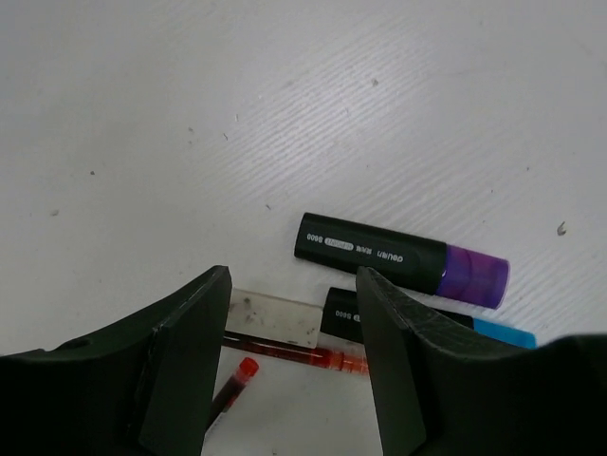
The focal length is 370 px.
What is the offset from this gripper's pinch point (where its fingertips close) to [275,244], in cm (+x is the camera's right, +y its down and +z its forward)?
(-1.0, -1.0, 4.8)

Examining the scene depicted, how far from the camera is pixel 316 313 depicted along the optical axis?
185 millimetres

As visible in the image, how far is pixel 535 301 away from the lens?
0.636ft

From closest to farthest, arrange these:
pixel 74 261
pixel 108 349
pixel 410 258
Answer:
1. pixel 108 349
2. pixel 410 258
3. pixel 74 261

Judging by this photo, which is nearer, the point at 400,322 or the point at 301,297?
the point at 400,322

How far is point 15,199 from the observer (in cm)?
20.2

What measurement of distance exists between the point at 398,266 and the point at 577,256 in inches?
3.87

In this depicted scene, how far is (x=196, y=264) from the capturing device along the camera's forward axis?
7.81 inches

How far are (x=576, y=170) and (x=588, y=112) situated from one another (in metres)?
0.031

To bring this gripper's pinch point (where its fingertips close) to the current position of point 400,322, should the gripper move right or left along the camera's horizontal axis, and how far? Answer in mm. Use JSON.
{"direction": "right", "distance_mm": 28}

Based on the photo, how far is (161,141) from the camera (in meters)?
0.200

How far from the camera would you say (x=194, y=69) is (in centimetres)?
20.0

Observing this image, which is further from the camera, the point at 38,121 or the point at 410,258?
the point at 38,121

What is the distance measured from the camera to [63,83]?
0.202 m

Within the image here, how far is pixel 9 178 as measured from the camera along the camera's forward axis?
20.2cm

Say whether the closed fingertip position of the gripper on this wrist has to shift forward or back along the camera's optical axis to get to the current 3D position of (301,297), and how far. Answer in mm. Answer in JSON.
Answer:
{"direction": "forward", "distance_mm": 47}

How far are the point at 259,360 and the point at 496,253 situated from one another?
137 mm

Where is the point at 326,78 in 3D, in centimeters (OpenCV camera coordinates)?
(1.1, -8.3, 19.8)

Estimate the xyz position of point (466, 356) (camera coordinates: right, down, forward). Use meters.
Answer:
(0.023, 0.017, 0.052)

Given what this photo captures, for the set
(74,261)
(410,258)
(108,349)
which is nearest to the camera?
(108,349)

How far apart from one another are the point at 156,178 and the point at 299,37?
108 millimetres

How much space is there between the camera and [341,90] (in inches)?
7.78

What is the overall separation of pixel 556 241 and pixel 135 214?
0.738 feet

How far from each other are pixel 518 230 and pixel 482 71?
0.283 feet

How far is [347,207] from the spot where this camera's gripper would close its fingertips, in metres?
0.062

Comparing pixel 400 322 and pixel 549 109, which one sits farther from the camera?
pixel 549 109

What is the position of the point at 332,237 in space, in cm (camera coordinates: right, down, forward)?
(1.3, 0.2, 18.4)
